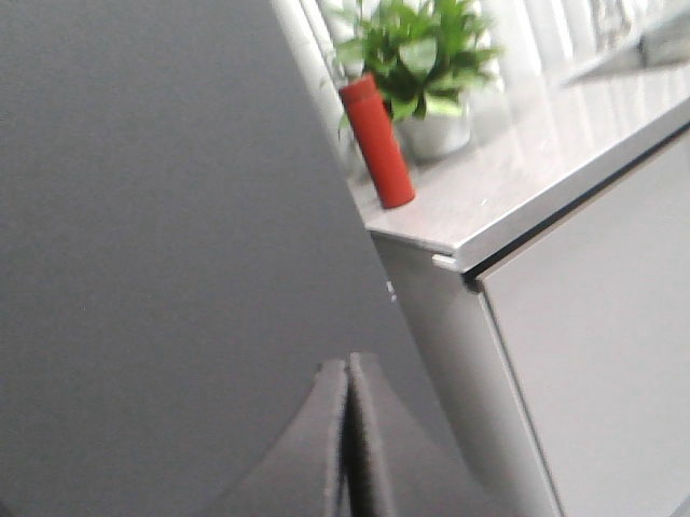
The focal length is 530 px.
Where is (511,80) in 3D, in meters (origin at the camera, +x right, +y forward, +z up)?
(0.520, 1.702, 0.536)

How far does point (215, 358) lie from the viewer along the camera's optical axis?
1.509 feet

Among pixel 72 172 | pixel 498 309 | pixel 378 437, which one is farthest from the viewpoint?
pixel 498 309

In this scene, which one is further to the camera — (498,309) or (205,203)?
(498,309)

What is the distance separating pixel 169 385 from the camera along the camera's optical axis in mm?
442

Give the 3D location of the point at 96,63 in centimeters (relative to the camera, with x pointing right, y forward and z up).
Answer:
(-17.7, 37.3, 12.9)

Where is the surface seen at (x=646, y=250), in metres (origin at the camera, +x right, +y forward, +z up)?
(0.503, 0.902, -0.005)

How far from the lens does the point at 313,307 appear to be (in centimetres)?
50.5

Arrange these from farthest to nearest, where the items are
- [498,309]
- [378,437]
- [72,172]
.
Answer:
[498,309] > [72,172] > [378,437]

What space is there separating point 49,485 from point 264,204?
10.81 inches

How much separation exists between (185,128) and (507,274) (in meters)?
0.517

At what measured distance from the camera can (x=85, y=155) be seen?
379mm

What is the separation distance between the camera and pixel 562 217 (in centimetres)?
81.9

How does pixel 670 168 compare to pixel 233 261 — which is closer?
pixel 233 261

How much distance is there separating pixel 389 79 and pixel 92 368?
2.938 ft

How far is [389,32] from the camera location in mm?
1108

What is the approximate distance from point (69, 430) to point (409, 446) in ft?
1.349

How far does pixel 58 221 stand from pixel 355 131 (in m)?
0.667

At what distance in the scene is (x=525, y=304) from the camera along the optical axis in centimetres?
79.4

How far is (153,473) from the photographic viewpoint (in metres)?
0.441

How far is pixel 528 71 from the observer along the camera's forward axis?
1723mm

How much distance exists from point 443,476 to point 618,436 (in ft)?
3.356
